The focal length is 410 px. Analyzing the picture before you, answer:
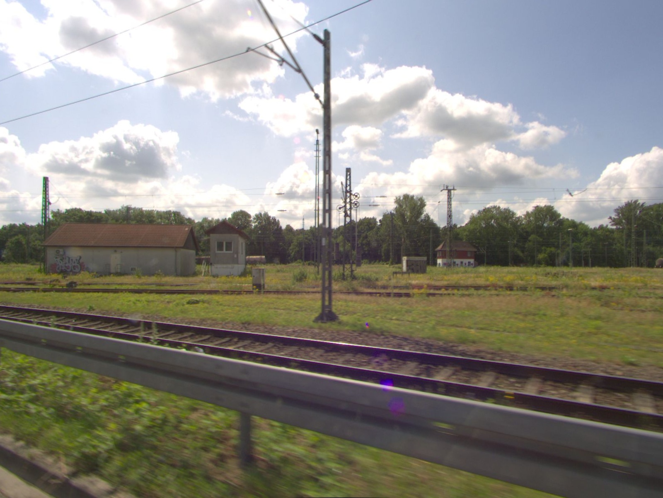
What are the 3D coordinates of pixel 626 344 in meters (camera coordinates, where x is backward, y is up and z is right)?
(-8.37, -1.91, 6.19)

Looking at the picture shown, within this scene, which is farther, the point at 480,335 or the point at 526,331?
the point at 526,331

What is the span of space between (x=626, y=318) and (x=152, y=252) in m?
50.0

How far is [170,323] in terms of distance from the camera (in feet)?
37.0

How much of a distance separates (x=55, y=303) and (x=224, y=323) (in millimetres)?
9301

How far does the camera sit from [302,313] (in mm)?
12606

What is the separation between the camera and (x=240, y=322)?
11076mm

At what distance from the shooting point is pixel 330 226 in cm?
1108

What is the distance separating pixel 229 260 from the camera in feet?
153

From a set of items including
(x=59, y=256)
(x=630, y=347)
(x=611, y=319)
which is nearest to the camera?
(x=630, y=347)

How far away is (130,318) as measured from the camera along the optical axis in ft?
40.5

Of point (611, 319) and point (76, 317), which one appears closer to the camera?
point (611, 319)

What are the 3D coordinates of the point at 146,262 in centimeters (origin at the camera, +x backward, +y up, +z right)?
(-5068, -158, -2278)

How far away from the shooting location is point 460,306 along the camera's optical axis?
1333 centimetres

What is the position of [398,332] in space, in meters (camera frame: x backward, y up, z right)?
(-9.20, -1.81, 1.54)

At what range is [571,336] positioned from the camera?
911 centimetres

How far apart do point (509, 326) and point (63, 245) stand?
175 ft

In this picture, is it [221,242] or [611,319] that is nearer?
[611,319]

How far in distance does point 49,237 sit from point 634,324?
63226mm

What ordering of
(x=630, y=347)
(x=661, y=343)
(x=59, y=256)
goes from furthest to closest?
(x=59, y=256)
(x=661, y=343)
(x=630, y=347)

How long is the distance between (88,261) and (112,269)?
9.31ft

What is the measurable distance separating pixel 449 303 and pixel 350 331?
7.12 m

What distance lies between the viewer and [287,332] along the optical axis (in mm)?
9584
